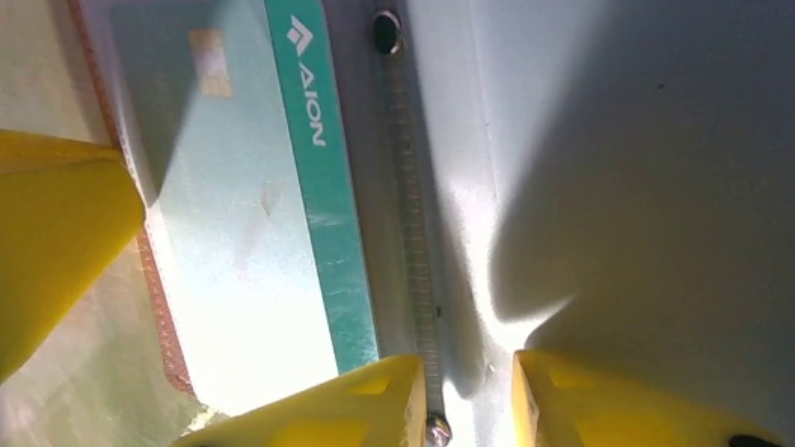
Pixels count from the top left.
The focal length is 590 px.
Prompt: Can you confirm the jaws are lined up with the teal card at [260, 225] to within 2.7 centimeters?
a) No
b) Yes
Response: a

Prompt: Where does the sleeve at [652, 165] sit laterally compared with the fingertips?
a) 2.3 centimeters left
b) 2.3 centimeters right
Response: b

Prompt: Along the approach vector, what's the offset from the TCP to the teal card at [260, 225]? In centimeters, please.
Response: 2.5 centimeters

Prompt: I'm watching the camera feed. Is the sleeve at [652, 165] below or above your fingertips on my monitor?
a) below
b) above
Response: b

